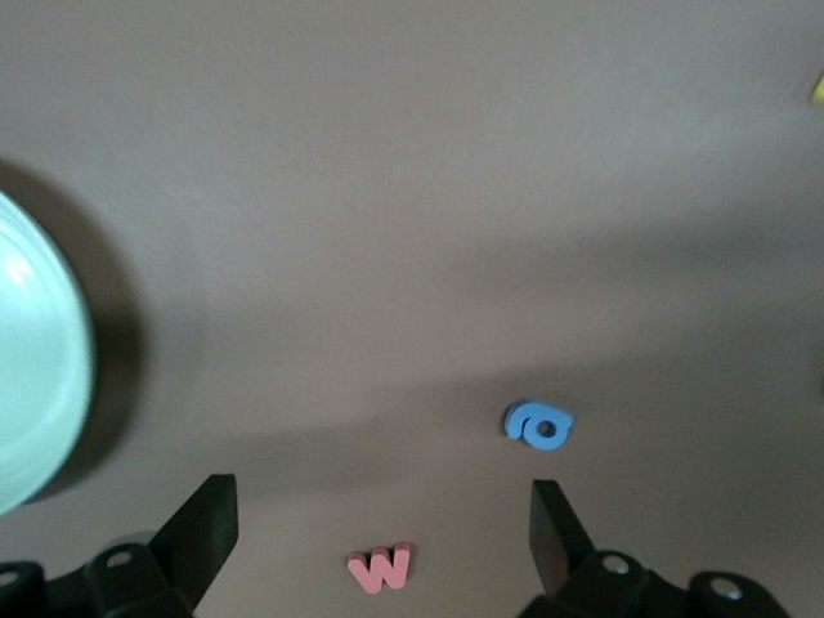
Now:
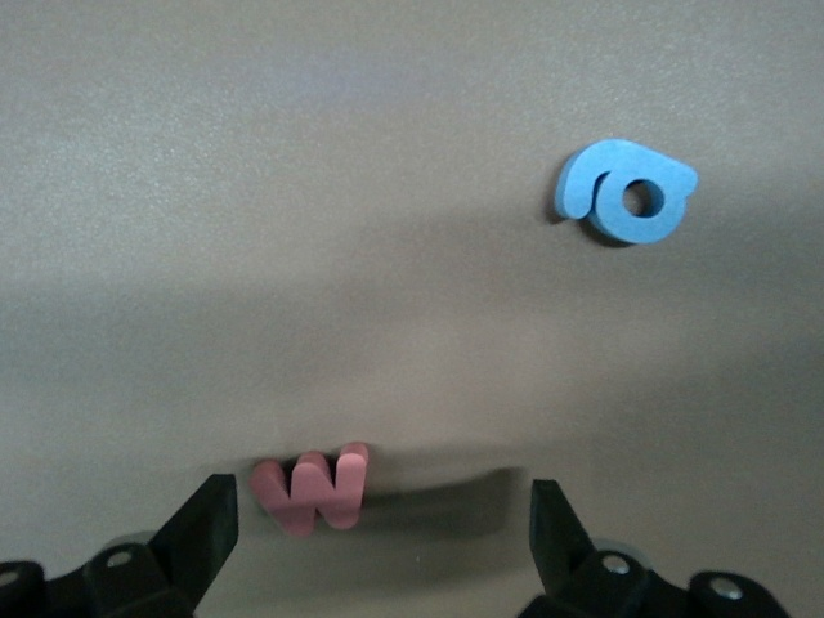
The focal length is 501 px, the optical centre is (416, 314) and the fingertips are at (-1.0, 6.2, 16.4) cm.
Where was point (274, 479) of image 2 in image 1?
[361, 563]
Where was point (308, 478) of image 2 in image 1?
[378, 562]
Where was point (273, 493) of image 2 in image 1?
[360, 570]
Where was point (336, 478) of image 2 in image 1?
[394, 562]
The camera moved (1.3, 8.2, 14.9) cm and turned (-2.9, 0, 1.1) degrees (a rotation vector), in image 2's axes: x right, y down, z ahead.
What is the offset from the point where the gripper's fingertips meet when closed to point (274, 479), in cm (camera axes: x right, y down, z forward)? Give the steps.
Same point in image 1: (361, 563)
Lens distortion: small
Without the rotation = (361, 563) rotated by (2.9, 0, -1.1) degrees = (367, 533)
Shift in x = 367 − 274 = 93 px
Pixels from centre = 367 − 416 = -49 px
Depth = (focal length × move right − pixels from centre × move ahead) / shift = (501 × 1.3 − (-49) × 14.9) / 93 = (651.3 − (-730.1)) / 93 = 1381.4 / 93 = 14.9 cm
Right of the camera = (x − centre x) × depth / focal length = (274 − 416) × 14.9 / 501 = -4.2 cm
Down from the camera = (y − centre y) × depth / focal length = (479 − 314) × 14.9 / 501 = 4.9 cm
Offset = (right, down, depth) − fingertips = (-4.2, 4.9, 14.9) − (-1.0, 6.2, 16.4) = (-3.2, -1.3, -1.5) cm
If I closed now, would that point be between the fingertips? maybe
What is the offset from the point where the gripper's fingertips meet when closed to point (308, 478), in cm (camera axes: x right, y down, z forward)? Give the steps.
Same point in image 1: (378, 562)
Lens distortion: small
Without the rotation = (378, 562) rotated by (2.9, 0, -1.1) degrees = (383, 532)
Shift in x = 383 − 308 = 75 px
Pixels from centre = 383 − 416 = -33 px
Depth = (focal length × move right − pixels from centre × move ahead) / shift = (501 × 1.3 − (-33) × 14.9) / 75 = (651.3 − (-491.7)) / 75 = 1143 / 75 = 15.2 cm
Right of the camera = (x − centre x) × depth / focal length = (308 − 416) × 15.2 / 501 = -3.3 cm
Down from the camera = (y − centre y) × depth / focal length = (478 − 314) × 15.2 / 501 = 5.0 cm
Offset = (right, down, depth) − fingertips = (-3.3, 5.0, 15.2) − (-1.0, 6.2, 16.4) = (-2.3, -1.2, -1.2) cm
If I closed now, would that point be between the fingertips? maybe
